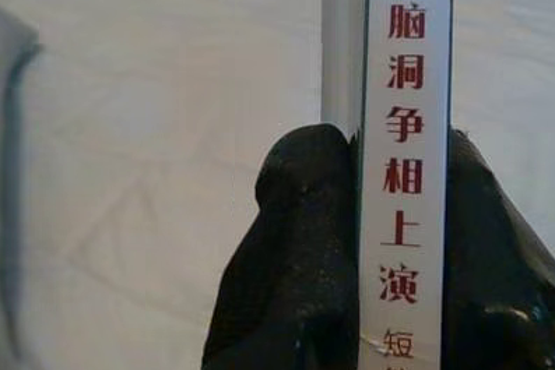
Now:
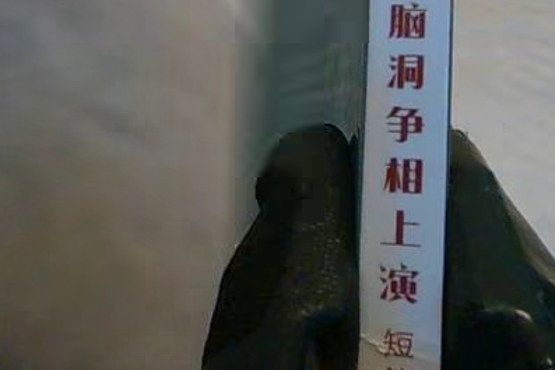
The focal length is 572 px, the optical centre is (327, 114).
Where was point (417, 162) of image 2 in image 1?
moved
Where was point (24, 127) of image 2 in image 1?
out of view
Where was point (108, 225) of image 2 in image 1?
out of view
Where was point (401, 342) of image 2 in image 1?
moved
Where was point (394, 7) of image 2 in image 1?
moved
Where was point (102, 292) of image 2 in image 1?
out of view
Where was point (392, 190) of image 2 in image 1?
moved
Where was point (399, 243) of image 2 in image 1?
moved
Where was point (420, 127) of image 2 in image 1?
moved
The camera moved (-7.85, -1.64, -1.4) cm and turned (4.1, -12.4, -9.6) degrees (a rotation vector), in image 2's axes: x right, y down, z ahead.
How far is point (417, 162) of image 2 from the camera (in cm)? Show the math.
Same point in image 1: it moved, so can't triangulate
Depth: about 6.6 cm
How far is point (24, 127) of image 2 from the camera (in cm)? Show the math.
Same point in image 1: out of view, so can't triangulate
Depth: about 22.8 cm
